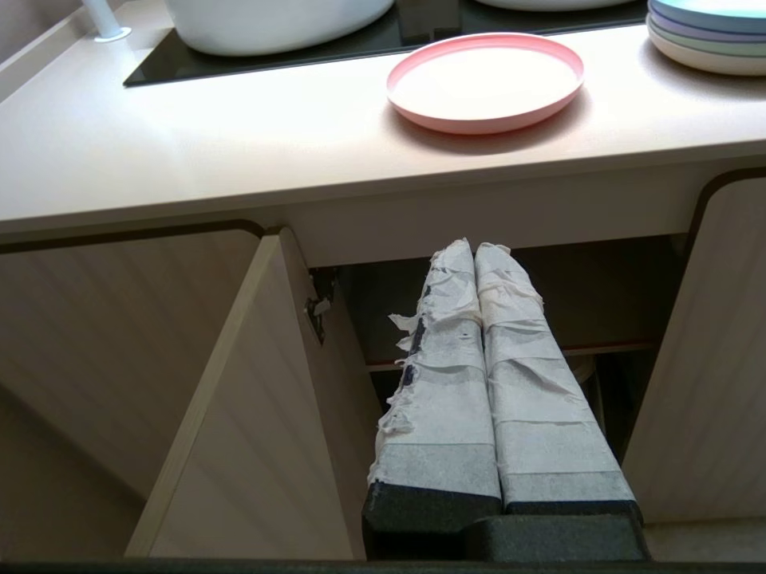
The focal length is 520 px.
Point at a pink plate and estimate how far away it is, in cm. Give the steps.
Position in the image: (483, 82)
Opposite edges: (388, 90), (583, 76)
Span in the image = sqrt((583 - 388)**2 + (90 - 76)**2) = 196 px
Physical span ~ 19.8 cm
Distance from the camera = focal length * physical span / span in the image = 520 * 19.8 / 196 = 52.5 cm
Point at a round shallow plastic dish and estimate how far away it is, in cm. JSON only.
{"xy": [704, 60], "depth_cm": 48.7}
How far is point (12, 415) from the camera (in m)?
0.71
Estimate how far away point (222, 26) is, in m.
0.64
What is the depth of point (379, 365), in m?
0.82
